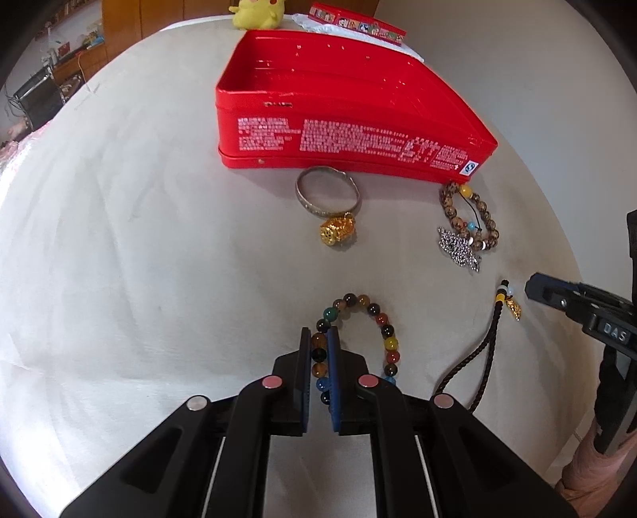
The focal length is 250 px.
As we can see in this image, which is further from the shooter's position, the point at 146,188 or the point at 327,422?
the point at 146,188

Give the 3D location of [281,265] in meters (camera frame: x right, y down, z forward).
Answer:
(-0.022, -0.003, 0.144)

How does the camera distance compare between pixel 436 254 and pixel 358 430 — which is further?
pixel 436 254

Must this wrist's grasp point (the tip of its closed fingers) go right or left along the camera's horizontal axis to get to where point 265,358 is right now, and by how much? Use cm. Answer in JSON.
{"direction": "left", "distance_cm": 2.8}

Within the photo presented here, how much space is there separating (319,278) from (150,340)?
0.107 meters

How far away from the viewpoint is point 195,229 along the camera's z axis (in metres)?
0.142

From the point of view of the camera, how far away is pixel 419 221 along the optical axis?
18.4cm

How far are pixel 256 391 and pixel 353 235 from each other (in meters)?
0.120

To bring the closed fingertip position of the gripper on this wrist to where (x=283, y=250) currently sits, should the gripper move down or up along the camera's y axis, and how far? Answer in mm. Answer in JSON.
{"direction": "up", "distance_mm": 47}

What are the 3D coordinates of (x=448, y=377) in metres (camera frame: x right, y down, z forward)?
(0.085, 0.070, 0.134)

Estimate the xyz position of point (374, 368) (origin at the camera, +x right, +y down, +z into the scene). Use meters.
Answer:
(0.032, 0.057, 0.131)

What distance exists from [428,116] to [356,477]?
38.6cm

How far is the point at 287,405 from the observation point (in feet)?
0.230

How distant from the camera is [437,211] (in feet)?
0.637

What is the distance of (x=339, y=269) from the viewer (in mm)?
152

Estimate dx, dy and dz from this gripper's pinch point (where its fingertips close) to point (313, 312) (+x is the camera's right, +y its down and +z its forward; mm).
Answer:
(-2, -11, 6)

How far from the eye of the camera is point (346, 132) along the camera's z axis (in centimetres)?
15.1

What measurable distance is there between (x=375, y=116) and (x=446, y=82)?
61.0 centimetres

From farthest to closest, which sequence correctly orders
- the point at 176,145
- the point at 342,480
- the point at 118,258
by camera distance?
the point at 176,145, the point at 118,258, the point at 342,480

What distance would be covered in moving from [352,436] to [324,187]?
169 millimetres

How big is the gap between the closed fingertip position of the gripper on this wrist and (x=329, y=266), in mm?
43

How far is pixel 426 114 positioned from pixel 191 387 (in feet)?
1.254

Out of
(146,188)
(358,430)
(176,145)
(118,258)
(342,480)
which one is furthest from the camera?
(176,145)

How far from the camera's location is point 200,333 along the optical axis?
0.118m

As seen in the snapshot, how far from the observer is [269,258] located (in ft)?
0.475

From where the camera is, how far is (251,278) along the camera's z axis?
0.450ft

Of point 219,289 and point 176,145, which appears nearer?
point 219,289
